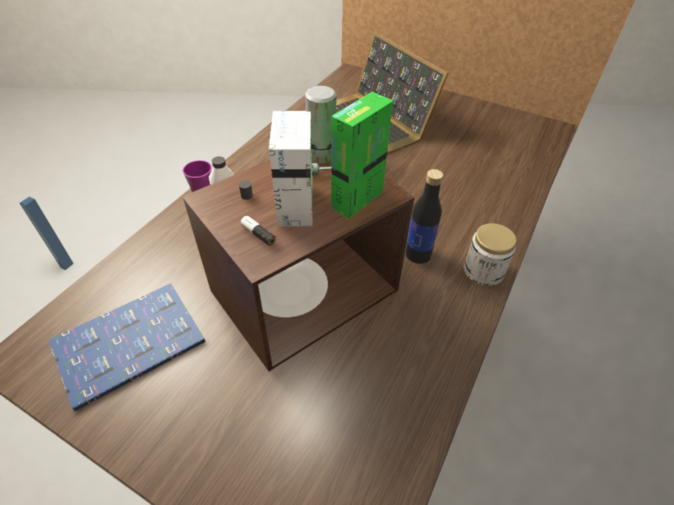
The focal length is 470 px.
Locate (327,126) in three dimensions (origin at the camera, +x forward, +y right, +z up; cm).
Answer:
(81.4, -1.7, 22.0)

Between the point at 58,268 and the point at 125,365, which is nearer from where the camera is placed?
the point at 125,365

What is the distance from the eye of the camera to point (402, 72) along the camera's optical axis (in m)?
1.388

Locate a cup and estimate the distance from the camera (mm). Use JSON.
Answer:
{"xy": [197, 171], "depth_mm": 1189}

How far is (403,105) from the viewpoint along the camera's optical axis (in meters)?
1.408

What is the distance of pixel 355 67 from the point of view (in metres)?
1.710

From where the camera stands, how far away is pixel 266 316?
0.945 metres

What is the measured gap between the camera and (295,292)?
98.2 centimetres

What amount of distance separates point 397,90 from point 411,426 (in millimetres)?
1002

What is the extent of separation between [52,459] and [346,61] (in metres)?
1.782

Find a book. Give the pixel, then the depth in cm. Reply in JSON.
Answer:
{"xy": [124, 345], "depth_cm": 89.0}

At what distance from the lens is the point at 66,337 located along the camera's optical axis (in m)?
0.900

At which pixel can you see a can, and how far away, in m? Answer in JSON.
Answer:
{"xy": [321, 121], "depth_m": 0.804}

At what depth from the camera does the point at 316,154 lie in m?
0.856

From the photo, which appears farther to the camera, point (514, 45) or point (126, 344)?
point (514, 45)

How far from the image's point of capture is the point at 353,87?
63.45 inches

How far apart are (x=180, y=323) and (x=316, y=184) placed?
0.390 metres

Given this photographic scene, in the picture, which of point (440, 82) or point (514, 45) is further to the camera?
point (514, 45)

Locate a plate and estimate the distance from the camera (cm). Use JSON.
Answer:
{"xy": [294, 289], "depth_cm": 98.7}

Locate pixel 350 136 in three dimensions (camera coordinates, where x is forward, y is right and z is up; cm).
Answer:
(66.0, 2.0, 16.4)

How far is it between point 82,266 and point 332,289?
1.764 metres
